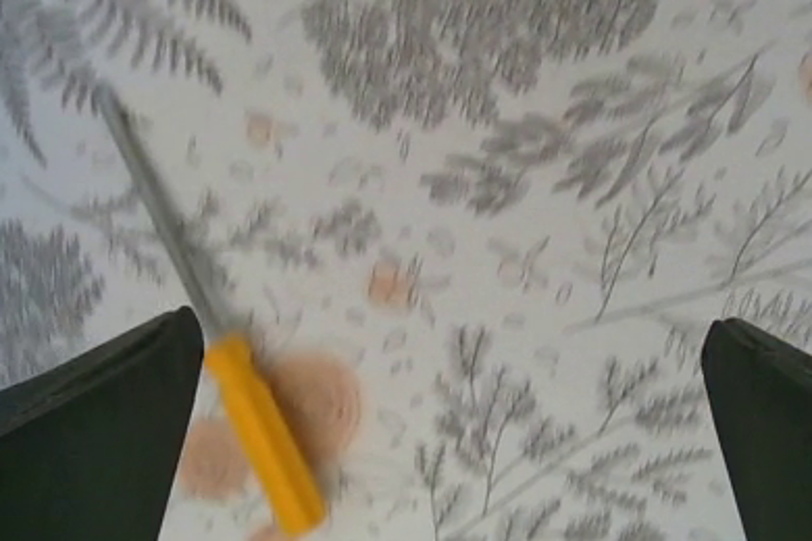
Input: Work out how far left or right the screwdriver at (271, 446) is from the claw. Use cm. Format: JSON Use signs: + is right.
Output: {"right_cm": -5.8}
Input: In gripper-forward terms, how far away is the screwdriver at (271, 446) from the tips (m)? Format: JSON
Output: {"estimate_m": 0.034}
